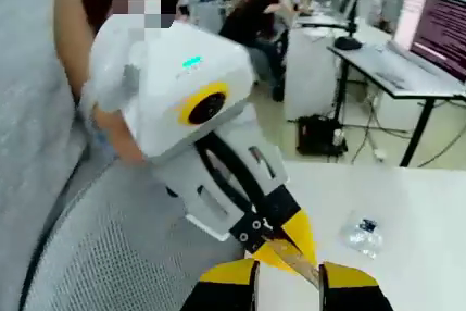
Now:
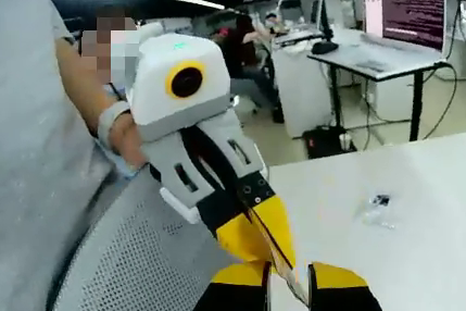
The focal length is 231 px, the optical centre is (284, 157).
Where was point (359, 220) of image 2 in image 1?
[341, 240]
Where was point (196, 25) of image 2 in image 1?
out of view
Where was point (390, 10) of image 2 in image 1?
[425, 26]
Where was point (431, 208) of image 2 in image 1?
[413, 246]
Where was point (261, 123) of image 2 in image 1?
[260, 97]
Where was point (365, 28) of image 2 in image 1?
[393, 35]
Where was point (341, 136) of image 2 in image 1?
[336, 131]
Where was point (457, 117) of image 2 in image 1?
[454, 145]
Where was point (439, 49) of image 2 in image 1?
[462, 81]
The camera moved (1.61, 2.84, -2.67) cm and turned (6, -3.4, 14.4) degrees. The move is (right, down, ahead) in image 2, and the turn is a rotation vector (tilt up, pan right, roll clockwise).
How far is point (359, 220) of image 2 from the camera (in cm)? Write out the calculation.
Same point in image 1: (341, 240)
Lens distortion: too large to triangulate
Depth by eye: about 28.6 cm
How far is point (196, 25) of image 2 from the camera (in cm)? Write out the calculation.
Same point in image 1: out of view, so can't triangulate
Depth by eye: about 432.0 cm
